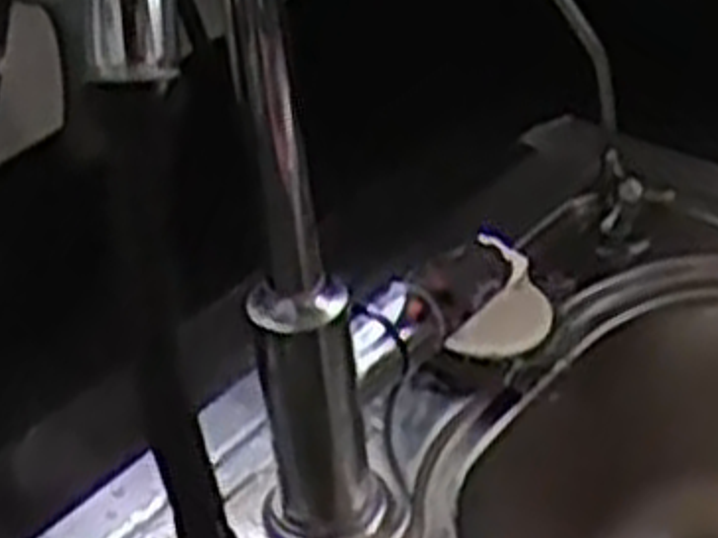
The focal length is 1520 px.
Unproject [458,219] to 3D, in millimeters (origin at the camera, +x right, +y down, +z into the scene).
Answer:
(62, -31, 944)

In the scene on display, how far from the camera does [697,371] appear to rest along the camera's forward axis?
0.85 m

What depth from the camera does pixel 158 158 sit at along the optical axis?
14.91 inches

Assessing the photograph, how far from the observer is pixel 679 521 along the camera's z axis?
878 mm

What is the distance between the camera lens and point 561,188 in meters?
0.94

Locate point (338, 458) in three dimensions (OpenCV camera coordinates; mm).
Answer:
(-8, 81, 662)

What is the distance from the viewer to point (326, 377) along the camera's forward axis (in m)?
0.64

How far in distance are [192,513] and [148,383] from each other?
0.04 m

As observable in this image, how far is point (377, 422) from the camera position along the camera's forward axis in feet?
2.41

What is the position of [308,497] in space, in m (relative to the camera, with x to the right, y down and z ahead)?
(-0.021, 0.099, 0.674)

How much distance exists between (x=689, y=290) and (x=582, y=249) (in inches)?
2.87

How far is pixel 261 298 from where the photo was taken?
62.0 centimetres

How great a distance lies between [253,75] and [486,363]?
0.780 feet

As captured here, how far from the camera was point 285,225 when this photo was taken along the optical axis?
60.0cm

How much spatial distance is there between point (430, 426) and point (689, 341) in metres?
0.18

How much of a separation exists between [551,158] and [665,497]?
21.5 centimetres

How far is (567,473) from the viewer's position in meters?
0.87
